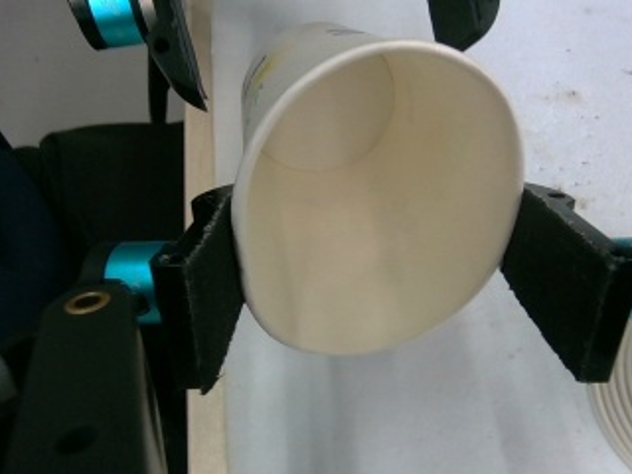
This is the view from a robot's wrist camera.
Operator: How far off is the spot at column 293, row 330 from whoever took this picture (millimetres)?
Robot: 94 millimetres
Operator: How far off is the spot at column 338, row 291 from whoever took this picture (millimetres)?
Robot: 106 millimetres
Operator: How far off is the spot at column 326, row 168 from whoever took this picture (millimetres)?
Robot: 150 millimetres
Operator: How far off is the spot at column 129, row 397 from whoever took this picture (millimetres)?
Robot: 51 millimetres
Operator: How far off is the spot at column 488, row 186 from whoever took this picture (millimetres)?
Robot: 96 millimetres
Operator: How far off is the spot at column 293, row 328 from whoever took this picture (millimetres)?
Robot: 94 millimetres
